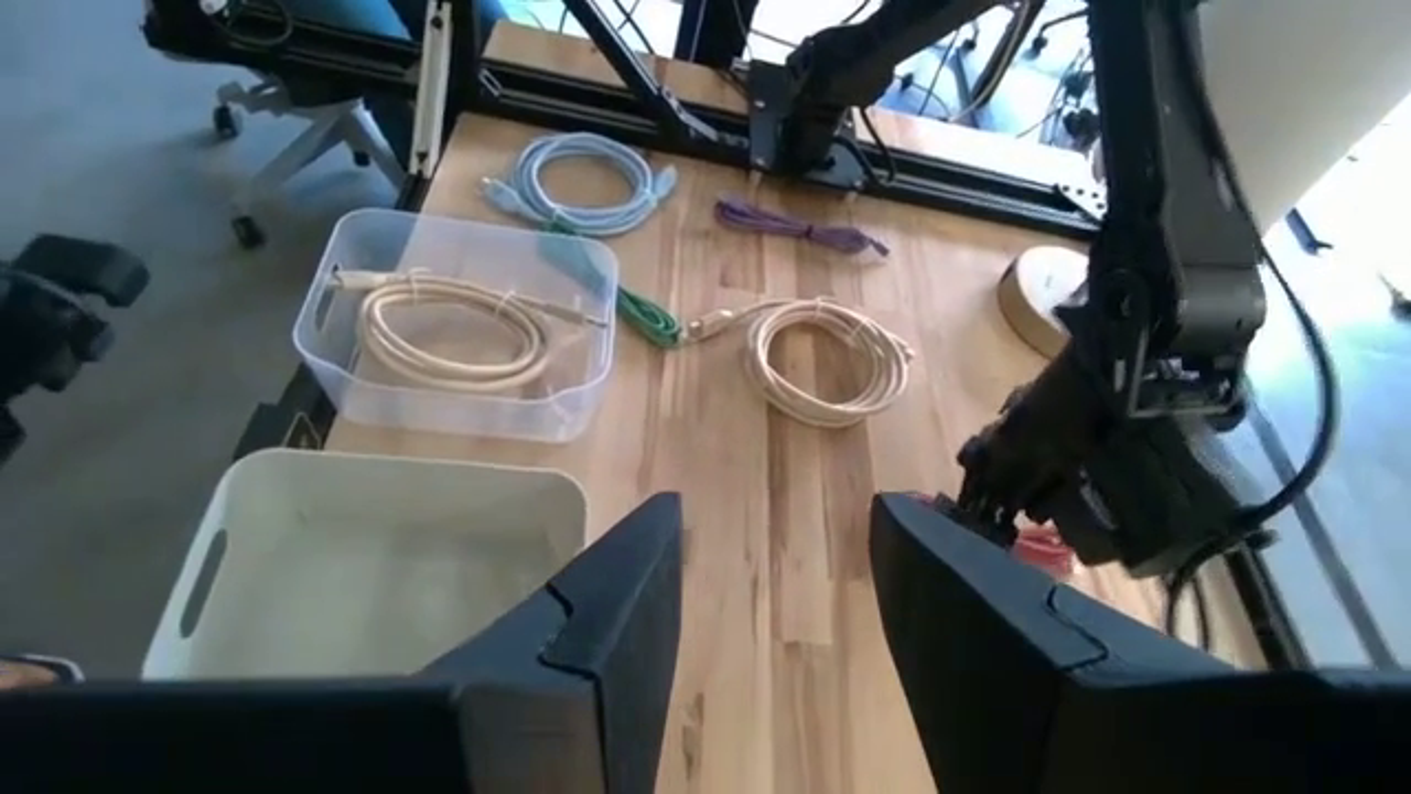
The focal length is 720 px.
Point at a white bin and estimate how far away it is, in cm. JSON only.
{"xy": [556, 267], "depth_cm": 55.5}
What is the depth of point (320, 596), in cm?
42.4
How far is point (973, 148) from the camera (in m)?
0.896
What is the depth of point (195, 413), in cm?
134.7
